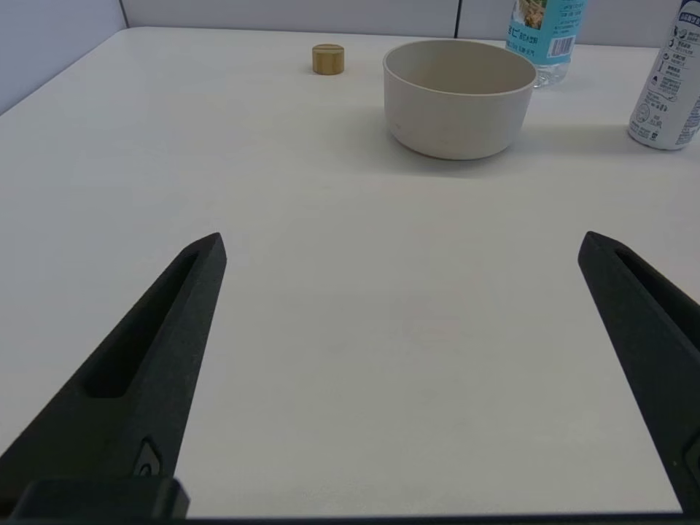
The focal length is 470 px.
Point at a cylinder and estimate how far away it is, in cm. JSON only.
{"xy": [328, 60], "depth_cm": 46.3}
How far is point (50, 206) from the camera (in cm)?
32.0
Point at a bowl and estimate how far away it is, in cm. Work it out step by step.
Position in the image: (453, 125)
Edges: (383, 100), (529, 100)
Apparent span = 529 - 383 = 146 px
True span ~ 10.3 cm
Distance = focal length * true span / apparent span = 470 * 10.3 / 146 = 33.2 cm
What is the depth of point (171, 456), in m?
0.085
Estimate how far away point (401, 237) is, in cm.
29.3
